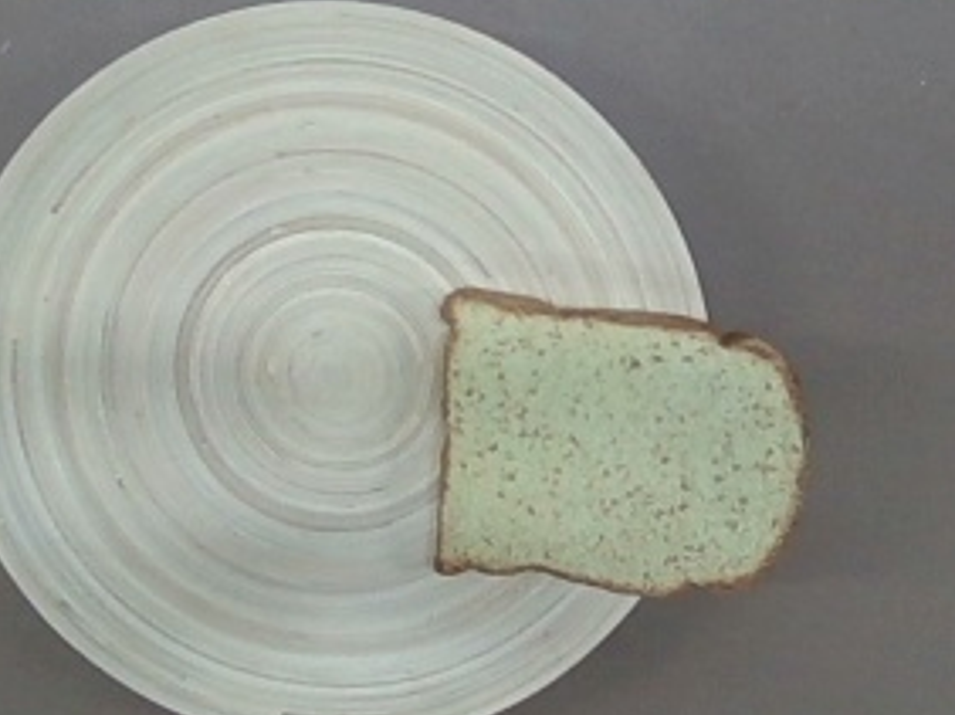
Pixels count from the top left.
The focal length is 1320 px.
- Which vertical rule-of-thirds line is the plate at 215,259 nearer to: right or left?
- Left.
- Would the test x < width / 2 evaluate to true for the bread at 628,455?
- No.
